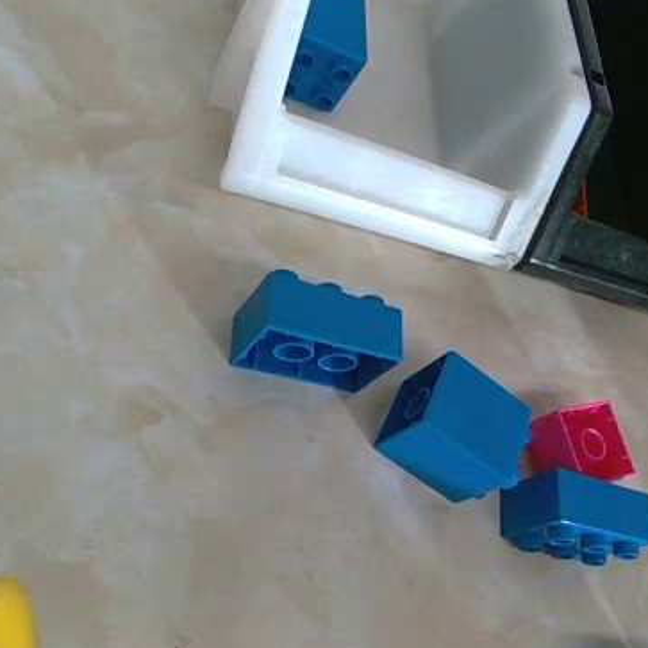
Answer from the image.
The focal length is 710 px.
Between the blue bricks and the pink brick located at x=582, y=441, the one farther from the gripper's fingertips is the pink brick.
Sliding the blue brick located at x=327, y=41 over to the blue bricks would move it in the image in this vertical direction: down.
The pink brick located at x=582, y=441 is placed, relative to the blue brick located at x=327, y=41, to the right in this shot.
